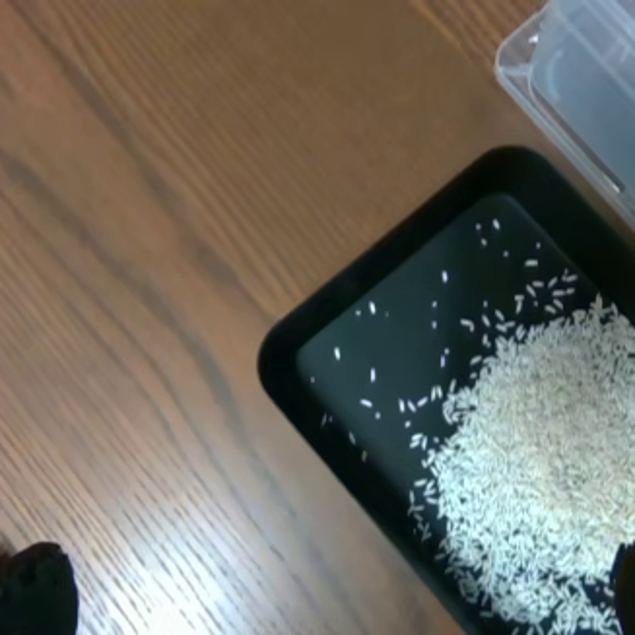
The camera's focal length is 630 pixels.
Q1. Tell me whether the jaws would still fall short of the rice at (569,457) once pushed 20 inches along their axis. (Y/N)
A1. N

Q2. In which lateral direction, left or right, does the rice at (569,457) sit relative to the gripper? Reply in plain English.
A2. Relative to the end effector, the rice at (569,457) falls on the right.

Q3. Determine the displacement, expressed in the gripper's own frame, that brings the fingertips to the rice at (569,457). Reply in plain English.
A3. Using the gripper's own axes, the move from the fingertips to the rice at (569,457) is 4.8 inches to the right, 5.0 inches down and 8.2 inches forward.

